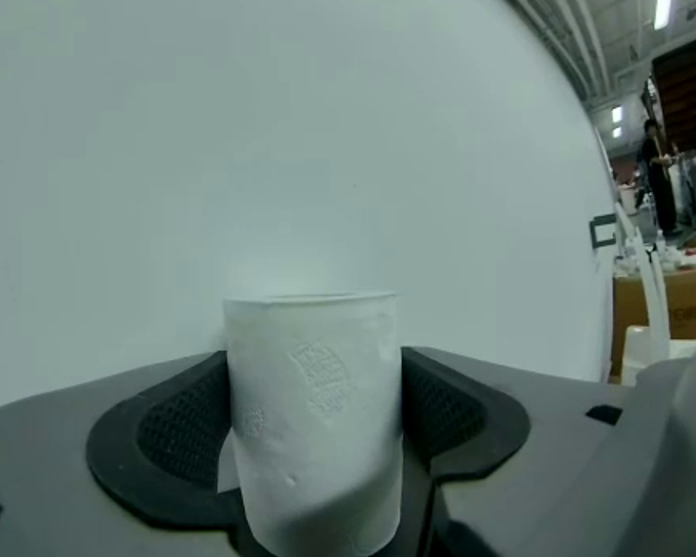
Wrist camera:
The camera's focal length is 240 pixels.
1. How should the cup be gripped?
gently, so it isn't crushed
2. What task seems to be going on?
picking up or moving a cup
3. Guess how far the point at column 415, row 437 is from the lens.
roughly 0.081 metres
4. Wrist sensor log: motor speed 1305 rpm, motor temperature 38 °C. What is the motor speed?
1305 rpm
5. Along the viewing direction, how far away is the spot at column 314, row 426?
roughly 0.073 metres
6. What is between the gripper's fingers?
a white cup
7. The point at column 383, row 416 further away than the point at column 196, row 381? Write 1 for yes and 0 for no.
1
